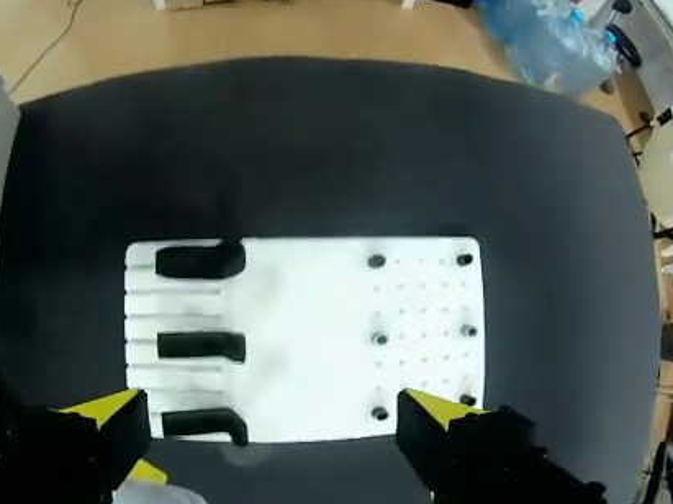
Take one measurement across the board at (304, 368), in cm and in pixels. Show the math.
Physical size ≈ 15.7 cm
Opposite edges: (304, 239), (304, 441)
Size in pixels = 441 - 239 = 202 px
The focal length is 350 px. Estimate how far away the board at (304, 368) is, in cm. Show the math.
Distance = focal length · physical size / size in pixels = 350 · 15.7 / 202 = 27.2 cm
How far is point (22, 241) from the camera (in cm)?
26.5
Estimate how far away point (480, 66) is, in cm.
114.9
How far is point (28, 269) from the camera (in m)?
0.262
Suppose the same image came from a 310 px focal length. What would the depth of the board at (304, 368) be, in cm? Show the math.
Distance = focal length · physical size / size in pixels = 310 · 15.7 / 202 = 24.1 cm
